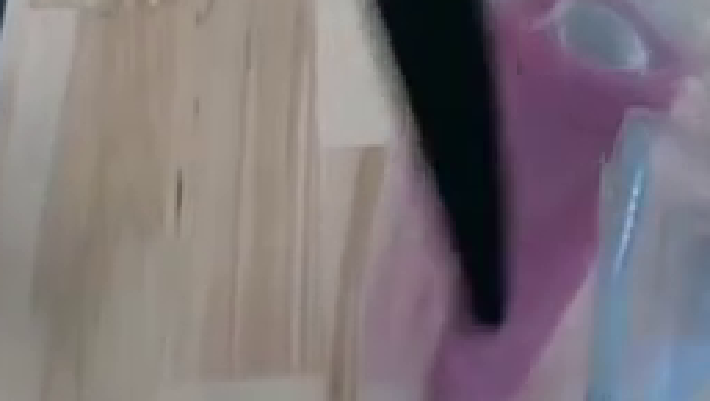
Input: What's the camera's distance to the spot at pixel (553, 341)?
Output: The distance between the lens and the spot at pixel (553, 341) is 23.3 cm.
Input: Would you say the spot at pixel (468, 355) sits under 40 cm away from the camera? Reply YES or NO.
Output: YES
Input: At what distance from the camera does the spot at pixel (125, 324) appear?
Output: The distance between the lens and the spot at pixel (125, 324) is 25.2 cm.
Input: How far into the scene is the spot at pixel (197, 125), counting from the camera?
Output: The spot at pixel (197, 125) sits 28.8 cm from the camera.
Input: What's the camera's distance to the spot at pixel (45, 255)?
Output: From the lens, the spot at pixel (45, 255) is about 26.5 cm away.
